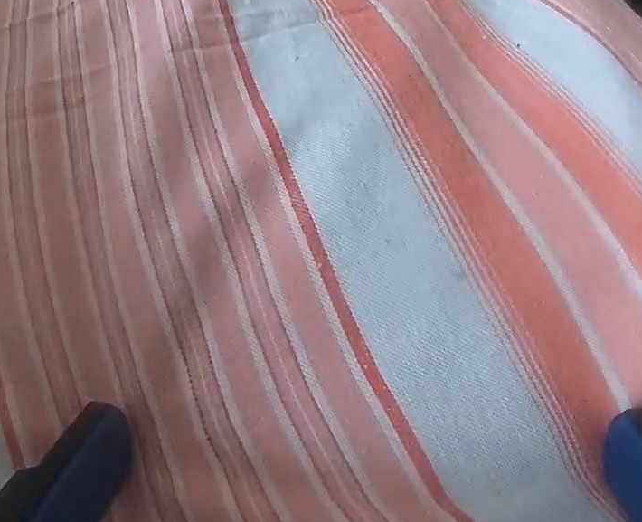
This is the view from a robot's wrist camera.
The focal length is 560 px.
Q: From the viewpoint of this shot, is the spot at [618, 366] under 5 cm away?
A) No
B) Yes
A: A)
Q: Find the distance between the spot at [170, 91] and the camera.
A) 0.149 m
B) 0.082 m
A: A)
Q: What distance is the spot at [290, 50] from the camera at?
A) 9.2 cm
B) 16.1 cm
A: B)
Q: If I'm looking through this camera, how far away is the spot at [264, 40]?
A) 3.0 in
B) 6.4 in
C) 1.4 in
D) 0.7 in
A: B)
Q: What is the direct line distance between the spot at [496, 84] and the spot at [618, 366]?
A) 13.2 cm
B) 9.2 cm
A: B)
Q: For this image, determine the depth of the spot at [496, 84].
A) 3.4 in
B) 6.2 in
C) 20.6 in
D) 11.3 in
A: B)
